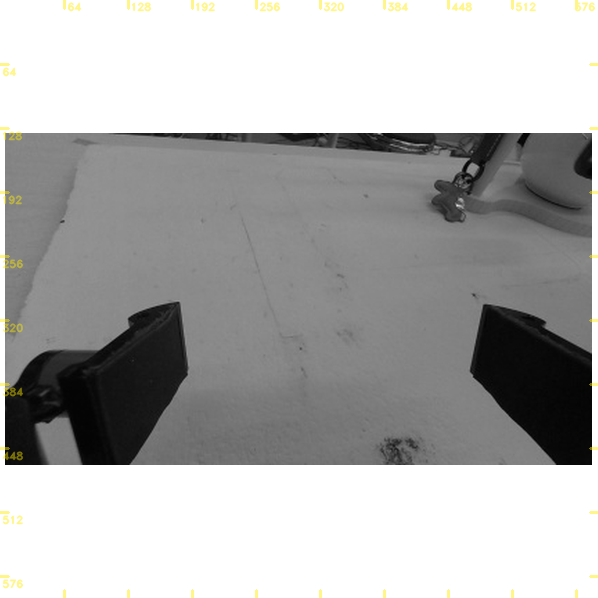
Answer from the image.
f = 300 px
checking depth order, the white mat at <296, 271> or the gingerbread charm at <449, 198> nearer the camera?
The white mat.
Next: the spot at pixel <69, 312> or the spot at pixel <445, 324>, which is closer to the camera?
The spot at pixel <69, 312>.
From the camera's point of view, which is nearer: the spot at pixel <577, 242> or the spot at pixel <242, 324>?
The spot at pixel <242, 324>.
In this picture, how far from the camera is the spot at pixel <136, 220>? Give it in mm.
Approximately 232 millimetres.
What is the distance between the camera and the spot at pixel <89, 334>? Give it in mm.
Approximately 162 millimetres.
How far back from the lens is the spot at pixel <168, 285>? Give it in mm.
Approximately 195 millimetres.
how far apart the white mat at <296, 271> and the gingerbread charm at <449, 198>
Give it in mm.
Approximately 223 millimetres.
